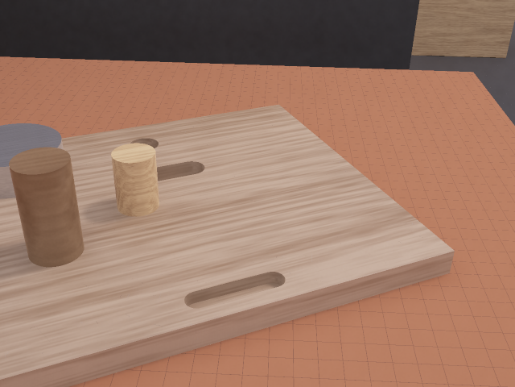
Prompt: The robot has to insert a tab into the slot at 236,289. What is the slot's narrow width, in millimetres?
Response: ~10 millimetres.

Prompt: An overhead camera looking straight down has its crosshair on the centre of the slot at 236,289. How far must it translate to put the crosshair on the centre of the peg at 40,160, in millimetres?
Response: ~77 millimetres.

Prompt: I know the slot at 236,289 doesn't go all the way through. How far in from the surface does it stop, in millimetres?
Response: ~6 millimetres.

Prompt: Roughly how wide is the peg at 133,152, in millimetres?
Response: ~19 millimetres.

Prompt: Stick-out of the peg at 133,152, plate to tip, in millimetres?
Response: ~27 millimetres.

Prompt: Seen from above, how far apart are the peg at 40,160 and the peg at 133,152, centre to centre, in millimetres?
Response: ~45 millimetres.

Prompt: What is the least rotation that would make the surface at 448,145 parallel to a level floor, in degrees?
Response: ~0°.

